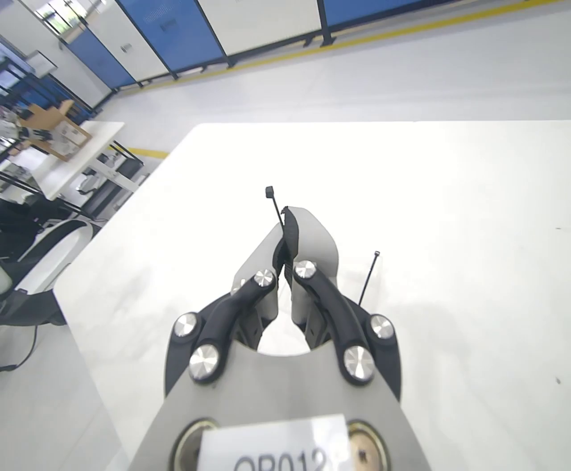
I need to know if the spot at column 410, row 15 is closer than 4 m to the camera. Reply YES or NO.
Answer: YES
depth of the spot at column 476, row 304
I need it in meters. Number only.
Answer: 0.19
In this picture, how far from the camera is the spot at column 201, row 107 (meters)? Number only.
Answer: 2.34
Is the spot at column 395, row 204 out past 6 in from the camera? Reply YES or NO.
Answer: YES
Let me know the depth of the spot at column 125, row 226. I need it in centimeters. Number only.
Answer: 49
